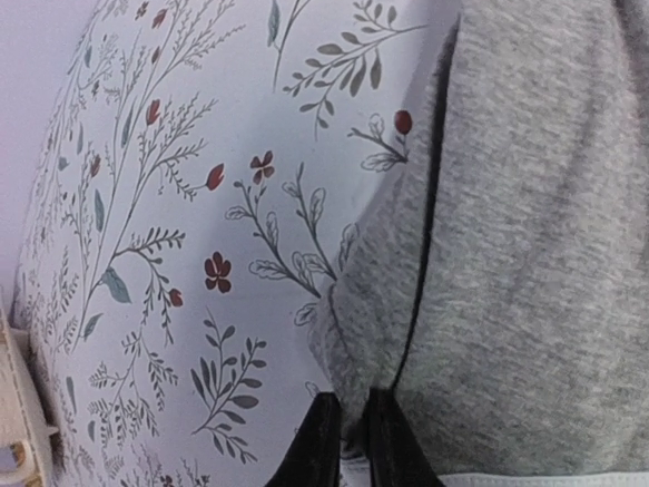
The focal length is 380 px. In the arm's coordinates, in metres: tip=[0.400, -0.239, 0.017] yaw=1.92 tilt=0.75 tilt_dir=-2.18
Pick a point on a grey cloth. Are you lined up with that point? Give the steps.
Grey cloth: at (560, 359)
Where the gripper would land if lowered vertically: (354, 406)
Error right in the image ≈ 0.051 m
Error up in the image ≈ 0.018 m
Image right, in the arm's axes = (cos(yaw), sin(yaw)) = (cos(1.92), sin(1.92)) = (-0.342, 0.940)
Image up, in the arm's axes = (-sin(yaw), cos(yaw)) = (-0.940, -0.342)
Move = error right × image right + error up × image up = 0.051 × (-0.342, 0.940) + 0.018 × (-0.940, -0.342) = (-0.034, 0.042) m
Goal = tip + move = (0.400, -0.239) + (-0.034, 0.042) = (0.366, -0.197) m
Length of the move = √((-0.034)² + 0.042²) = 0.054 m
Lined up (within 0.02 m)? 0.054 ≥ 0.02, so no
